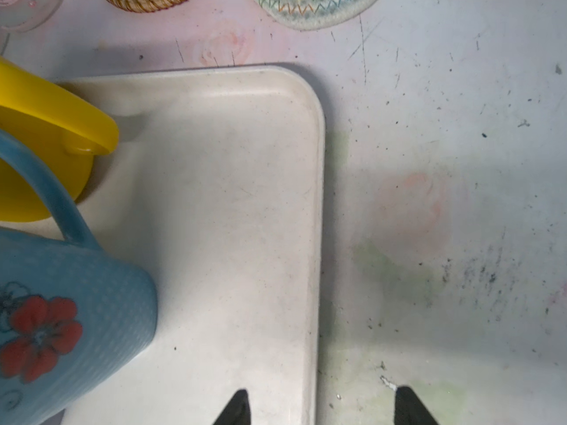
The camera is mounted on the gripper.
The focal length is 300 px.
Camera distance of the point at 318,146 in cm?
16.7
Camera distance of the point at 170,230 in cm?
19.1
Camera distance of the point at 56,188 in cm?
16.0
